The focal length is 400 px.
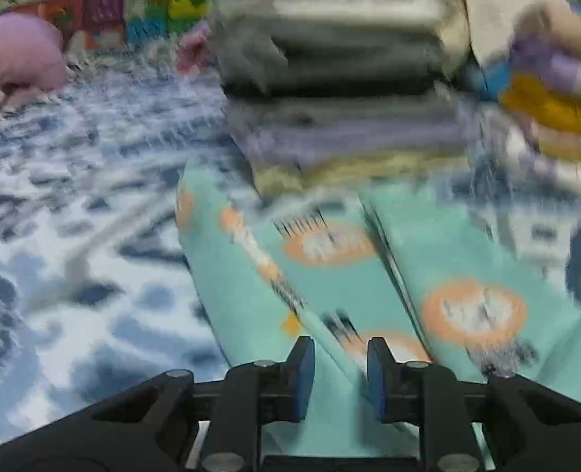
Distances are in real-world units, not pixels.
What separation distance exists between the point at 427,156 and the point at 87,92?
862 mm

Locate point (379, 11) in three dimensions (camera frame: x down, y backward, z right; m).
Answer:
(-0.217, -0.333, 0.078)

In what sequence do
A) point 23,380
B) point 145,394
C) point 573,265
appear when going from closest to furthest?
1. point 145,394
2. point 23,380
3. point 573,265

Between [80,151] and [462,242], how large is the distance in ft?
1.55

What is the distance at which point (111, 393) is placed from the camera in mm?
167

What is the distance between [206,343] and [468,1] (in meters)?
0.97

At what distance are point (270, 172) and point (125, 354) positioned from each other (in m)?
0.20

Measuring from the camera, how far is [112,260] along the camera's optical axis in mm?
261

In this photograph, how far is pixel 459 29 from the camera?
2.590 ft

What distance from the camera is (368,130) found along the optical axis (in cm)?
37.2

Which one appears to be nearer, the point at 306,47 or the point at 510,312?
the point at 510,312

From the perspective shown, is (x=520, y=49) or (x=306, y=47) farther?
(x=520, y=49)

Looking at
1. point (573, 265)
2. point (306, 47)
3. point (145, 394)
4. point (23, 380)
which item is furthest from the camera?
point (306, 47)

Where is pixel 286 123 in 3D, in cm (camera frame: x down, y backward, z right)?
(-10.2, -35.2, -0.5)

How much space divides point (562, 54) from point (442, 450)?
0.44 metres

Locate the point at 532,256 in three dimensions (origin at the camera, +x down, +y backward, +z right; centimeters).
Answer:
(1.5, -28.2, 19.6)

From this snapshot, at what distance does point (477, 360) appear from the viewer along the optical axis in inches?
6.56

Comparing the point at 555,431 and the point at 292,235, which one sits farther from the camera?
the point at 292,235

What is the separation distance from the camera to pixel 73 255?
0.26m

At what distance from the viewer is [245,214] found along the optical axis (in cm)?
32.2

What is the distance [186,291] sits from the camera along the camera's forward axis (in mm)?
237

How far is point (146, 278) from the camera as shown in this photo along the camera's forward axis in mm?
247

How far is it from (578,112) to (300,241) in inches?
13.86
